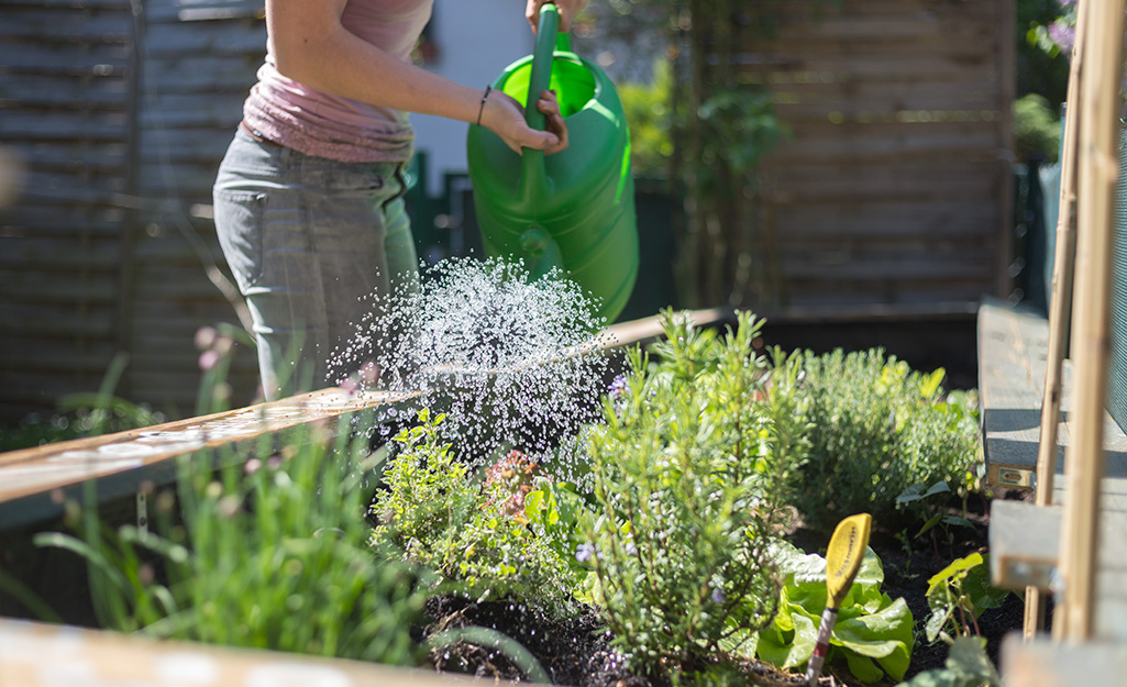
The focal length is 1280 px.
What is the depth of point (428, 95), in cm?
203.0
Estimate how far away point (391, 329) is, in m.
2.228
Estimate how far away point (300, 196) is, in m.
2.171
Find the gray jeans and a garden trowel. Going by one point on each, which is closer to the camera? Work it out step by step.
Gray jeans: at (309, 254), depth ≈ 217.2 cm
Garden trowel: at (838, 580), depth ≈ 163.1 cm
Compare the depths: 163.1 < 217.2
Closer to the camera: garden trowel
